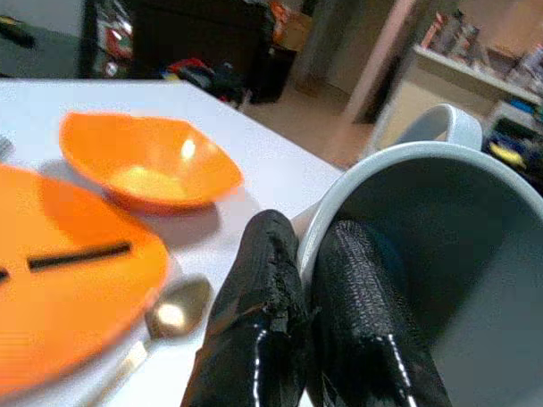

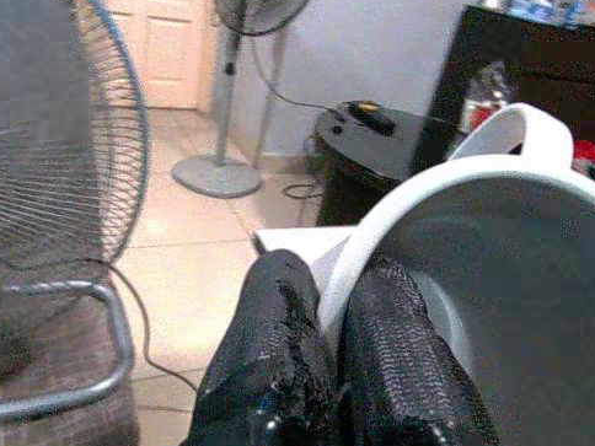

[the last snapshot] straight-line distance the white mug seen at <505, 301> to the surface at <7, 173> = 472 millimetres
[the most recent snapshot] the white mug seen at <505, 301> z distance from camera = 118 millimetres
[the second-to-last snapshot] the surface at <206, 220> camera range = 415 millimetres
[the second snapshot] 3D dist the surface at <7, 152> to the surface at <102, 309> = 306 millimetres
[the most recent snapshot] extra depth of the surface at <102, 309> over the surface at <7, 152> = 242 millimetres
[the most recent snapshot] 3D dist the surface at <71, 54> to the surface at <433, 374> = 472 millimetres
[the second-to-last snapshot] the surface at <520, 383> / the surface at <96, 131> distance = 423 millimetres
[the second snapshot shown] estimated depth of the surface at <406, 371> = 60 millimetres
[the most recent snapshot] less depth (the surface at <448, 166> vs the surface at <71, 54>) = The surface at <448, 166>
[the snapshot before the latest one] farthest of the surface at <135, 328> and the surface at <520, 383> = The surface at <135, 328>
